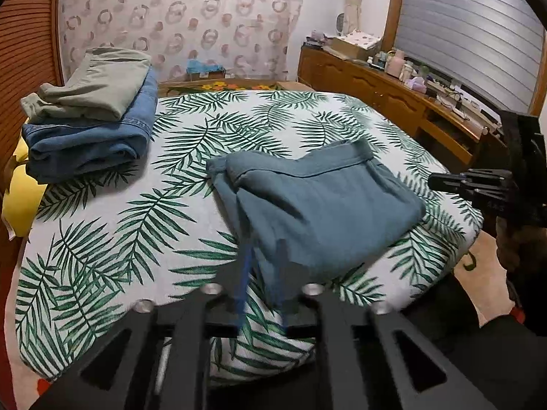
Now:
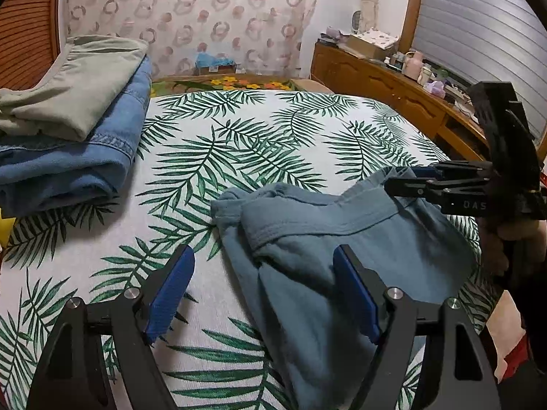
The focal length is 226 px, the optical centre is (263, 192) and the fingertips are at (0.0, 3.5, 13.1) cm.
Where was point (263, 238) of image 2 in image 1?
[239, 172]
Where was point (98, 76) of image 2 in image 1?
[124, 79]
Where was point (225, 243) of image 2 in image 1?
[216, 185]
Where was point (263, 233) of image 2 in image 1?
[239, 169]
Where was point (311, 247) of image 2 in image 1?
[271, 177]
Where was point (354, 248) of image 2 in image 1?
[305, 186]
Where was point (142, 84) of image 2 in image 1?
[152, 86]
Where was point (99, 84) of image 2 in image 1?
[126, 84]
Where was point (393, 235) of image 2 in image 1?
[341, 180]
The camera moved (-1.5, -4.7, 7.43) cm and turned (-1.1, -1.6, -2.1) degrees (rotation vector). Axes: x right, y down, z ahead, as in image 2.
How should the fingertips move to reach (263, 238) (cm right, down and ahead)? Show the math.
Match in image 1: (239, 172)
Lens distortion: small
Corrected for the turn = (239, 172) rotated by (1.1, 1.6, 2.1) degrees = (246, 167)
Parallax in y = 167 − 238 = -71 px
Pixels from centre = 167 − 192 = -25 px
Depth = (focal length × move down − pixels from centre × move ahead) ÷ parallax = (226 × (-4.7) − (-25) × 7.43) ÷ (-71) = (-1062.2 − (-185.75)) ÷ (-71) = -876.45 ÷ (-71) = 12.3 cm
Right of the camera = (x − centre x) × depth ÷ focal length = (263 − 263) × 12.3 ÷ 226 = 0.0 cm
Down from the camera = (y − centre y) × depth ÷ focal length = (238 − 192) × 12.3 ÷ 226 = 2.5 cm
From the fingertips = (right, down, depth) − fingertips = (0.0, 2.5, 12.3) − (0.0, 3.5, 13.1) = (0.0, -1.0, -0.8) cm
Would closing now pinch that exact spot? maybe
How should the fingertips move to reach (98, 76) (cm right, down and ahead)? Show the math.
Match in image 1: (124, 79)
Lens distortion: too large to triangulate
Depth by eye ≈ 15.5 cm
Right of the camera ≈ -16.2 cm
Down from the camera ≈ -11.4 cm
From the fingertips = (right, down, depth) − fingertips = (-16.2, -11.4, 15.5) − (0.0, 3.5, 13.1) = (-16.2, -14.9, 2.4) cm
Would closing now pinch that exact spot? no
